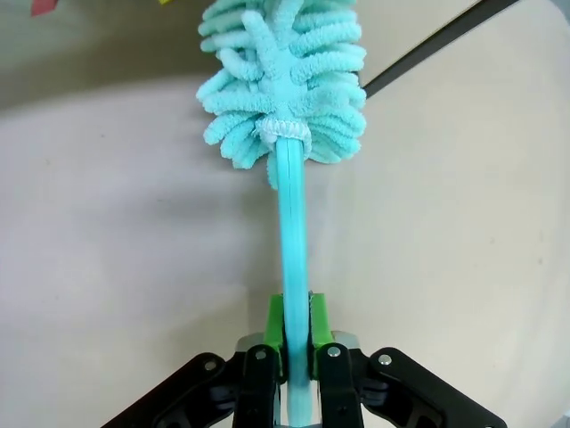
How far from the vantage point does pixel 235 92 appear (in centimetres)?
11.2

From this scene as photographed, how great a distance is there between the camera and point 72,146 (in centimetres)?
14.7

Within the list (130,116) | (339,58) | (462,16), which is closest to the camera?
(462,16)

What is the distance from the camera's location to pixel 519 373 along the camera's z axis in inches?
9.68

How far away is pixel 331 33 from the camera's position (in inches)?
4.18

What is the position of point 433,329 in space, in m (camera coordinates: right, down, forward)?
(0.104, 0.080, 0.208)

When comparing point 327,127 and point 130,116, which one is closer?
point 327,127

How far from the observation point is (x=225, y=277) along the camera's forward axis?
17.1 cm

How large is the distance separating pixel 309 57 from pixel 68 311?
0.581 feet

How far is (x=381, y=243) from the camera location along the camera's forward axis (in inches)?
7.67

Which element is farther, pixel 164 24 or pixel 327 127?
pixel 164 24

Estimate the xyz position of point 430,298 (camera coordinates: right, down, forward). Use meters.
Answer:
(0.099, 0.056, 0.206)

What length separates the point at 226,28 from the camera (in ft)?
0.370

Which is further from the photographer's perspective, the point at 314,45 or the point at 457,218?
the point at 457,218

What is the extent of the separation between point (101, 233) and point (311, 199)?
0.389 feet

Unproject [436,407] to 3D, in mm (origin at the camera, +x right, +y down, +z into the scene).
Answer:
(42, 54, 74)

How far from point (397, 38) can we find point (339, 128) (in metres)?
0.137

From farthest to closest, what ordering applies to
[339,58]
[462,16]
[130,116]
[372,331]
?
1. [372,331]
2. [130,116]
3. [339,58]
4. [462,16]

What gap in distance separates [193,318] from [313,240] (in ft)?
0.265

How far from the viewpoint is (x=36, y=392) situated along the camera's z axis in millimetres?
138

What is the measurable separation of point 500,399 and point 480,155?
0.243 m

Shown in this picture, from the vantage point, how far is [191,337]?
0.166m

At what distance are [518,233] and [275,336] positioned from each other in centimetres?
24.2
